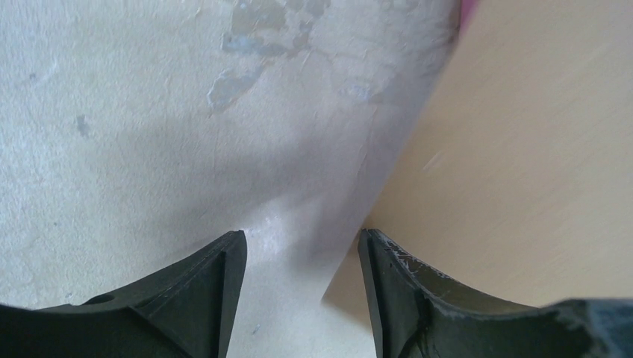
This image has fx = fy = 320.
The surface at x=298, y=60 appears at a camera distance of 0.17 m.
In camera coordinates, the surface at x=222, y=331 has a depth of 0.11 m.
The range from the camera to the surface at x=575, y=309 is 0.03 m.
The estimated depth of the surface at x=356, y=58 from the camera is 0.19 m.
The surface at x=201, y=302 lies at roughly 0.10 m from the camera.
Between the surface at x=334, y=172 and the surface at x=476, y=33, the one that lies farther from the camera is the surface at x=334, y=172.
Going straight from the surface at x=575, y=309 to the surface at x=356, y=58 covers 0.18 m.
